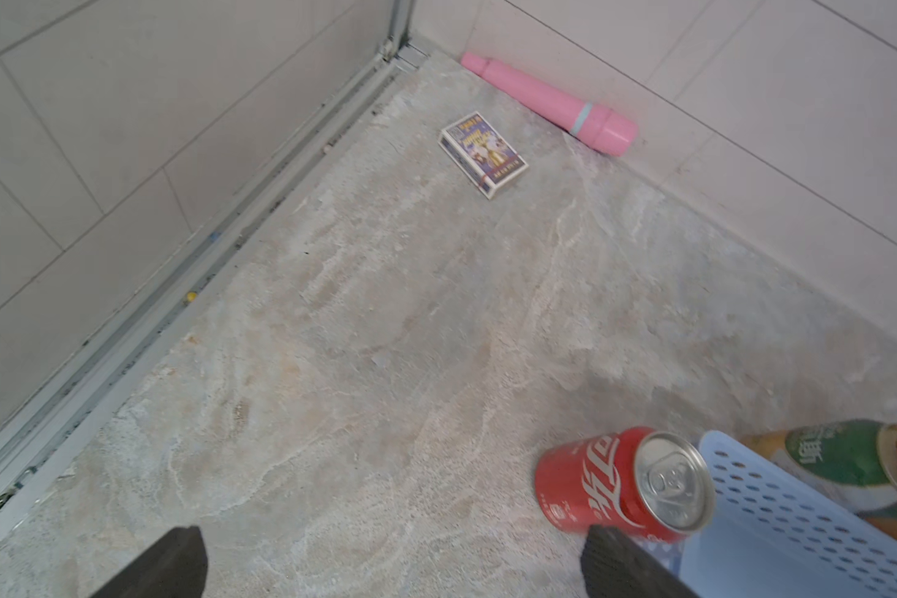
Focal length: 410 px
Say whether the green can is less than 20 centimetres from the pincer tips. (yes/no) No.
